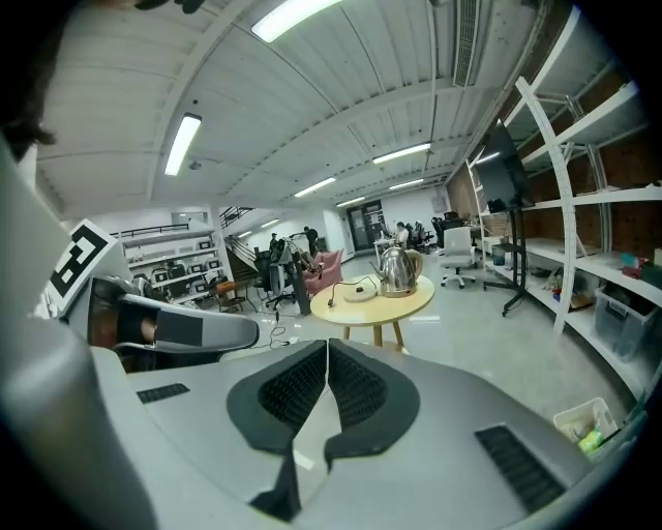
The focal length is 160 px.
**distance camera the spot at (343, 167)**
381 cm

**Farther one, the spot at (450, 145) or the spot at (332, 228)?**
The spot at (332, 228)

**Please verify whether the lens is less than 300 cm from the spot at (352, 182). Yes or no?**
No

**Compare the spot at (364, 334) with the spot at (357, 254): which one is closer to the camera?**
The spot at (364, 334)

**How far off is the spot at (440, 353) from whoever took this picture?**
97 cm

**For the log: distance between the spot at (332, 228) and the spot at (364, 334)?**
439 cm

